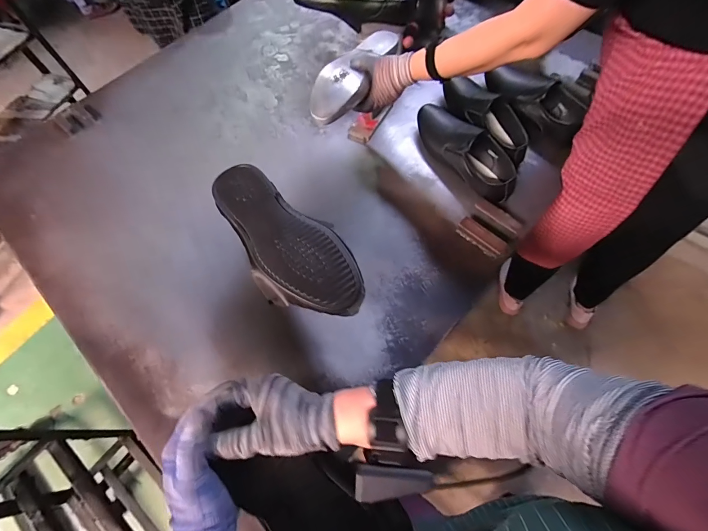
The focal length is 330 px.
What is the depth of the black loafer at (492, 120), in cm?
78.4
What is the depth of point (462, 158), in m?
0.706
